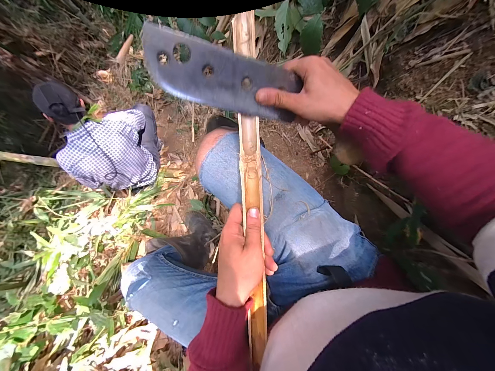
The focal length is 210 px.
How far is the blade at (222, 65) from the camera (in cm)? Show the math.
Opposite edges: (142, 34), (301, 89)
Physical span ≈ 22.4 cm
Span in pixels = √((301 - 142)² + (89 - 34)²) = 168 px
Depth = focal length · physical span / span in pixels = 210 · 22.4 / 168 = 28.0 cm
